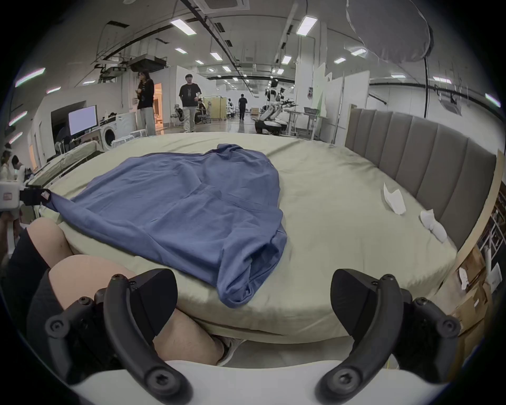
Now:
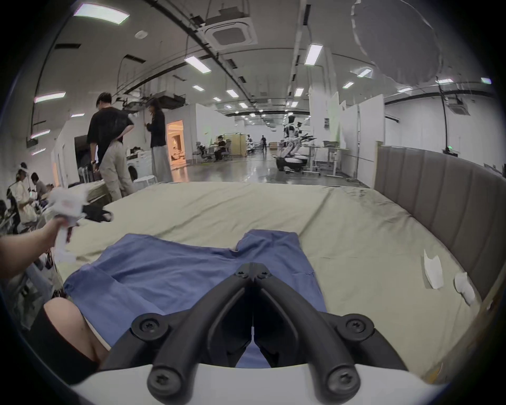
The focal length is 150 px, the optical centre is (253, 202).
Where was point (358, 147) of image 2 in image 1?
[338, 117]
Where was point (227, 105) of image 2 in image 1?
[209, 69]
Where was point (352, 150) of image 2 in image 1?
[332, 119]
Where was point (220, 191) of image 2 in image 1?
[196, 136]
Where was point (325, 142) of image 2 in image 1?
[305, 109]
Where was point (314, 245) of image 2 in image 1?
[274, 164]
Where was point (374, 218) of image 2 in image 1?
[338, 159]
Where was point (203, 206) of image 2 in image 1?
[179, 145]
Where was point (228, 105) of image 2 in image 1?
[210, 68]
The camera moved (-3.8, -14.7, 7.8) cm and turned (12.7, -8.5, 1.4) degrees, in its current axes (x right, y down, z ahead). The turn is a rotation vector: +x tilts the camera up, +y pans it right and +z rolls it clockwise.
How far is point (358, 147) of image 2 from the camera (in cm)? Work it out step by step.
In image 1: (338, 117)
Lens distortion: too large to triangulate
Estimated depth ≈ 268.0 cm
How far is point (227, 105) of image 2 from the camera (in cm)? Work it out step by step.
In image 1: (209, 69)
Lens distortion: too large to triangulate
Estimated depth ≈ 717.6 cm
